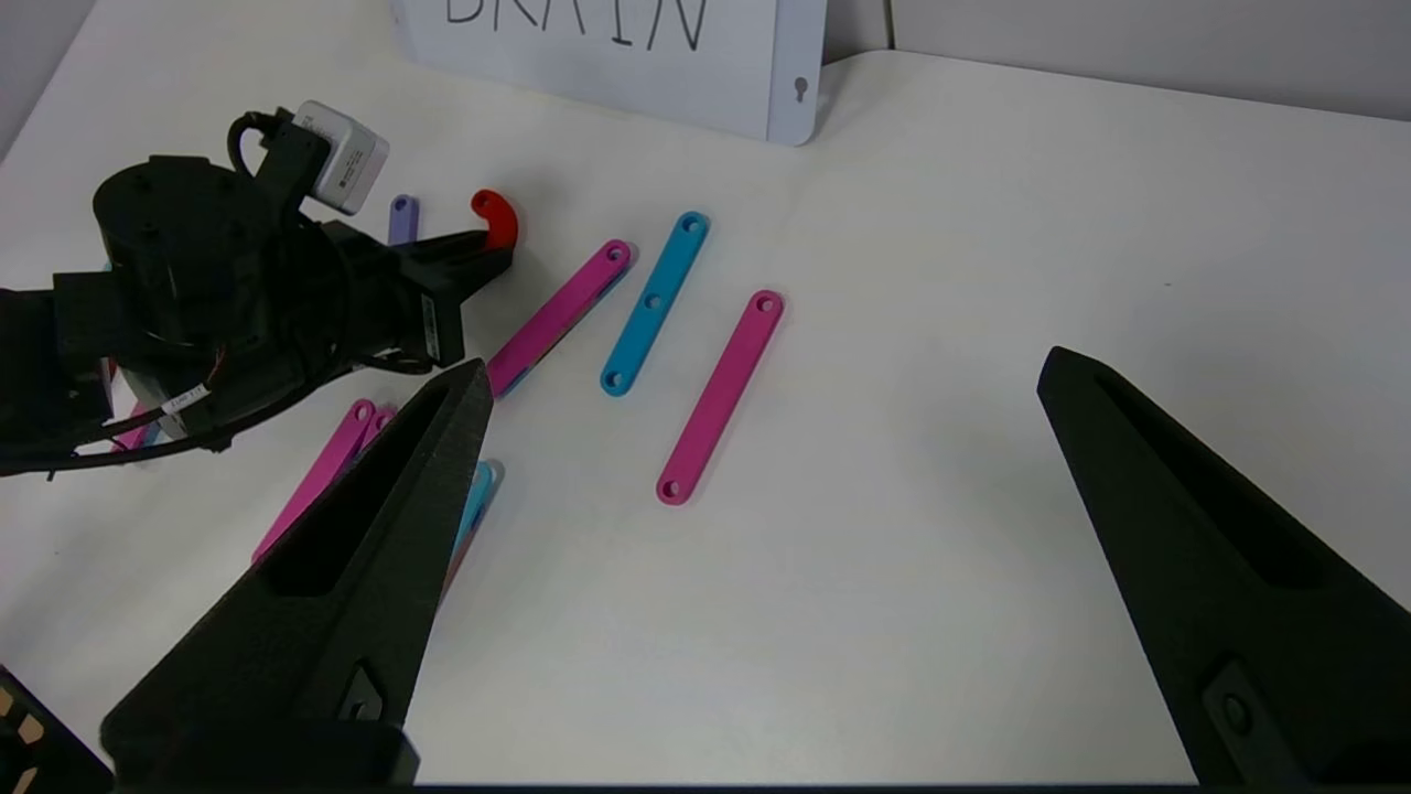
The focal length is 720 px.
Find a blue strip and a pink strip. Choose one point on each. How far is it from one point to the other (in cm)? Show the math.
Blue strip: pixel (692, 224), depth ≈ 43.2 cm
Pink strip: pixel (756, 326), depth ≈ 39.5 cm
Offset across the image ≈ 7.5 cm
Depth offset = 43.2 − 39.5 = 3.7 cm
Distance = √(offset across the image² + depth offset²) = √(7.5² + 3.7²) = 8.4 cm
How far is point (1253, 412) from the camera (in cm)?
31.6
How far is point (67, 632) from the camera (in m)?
0.507
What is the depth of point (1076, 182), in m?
0.367
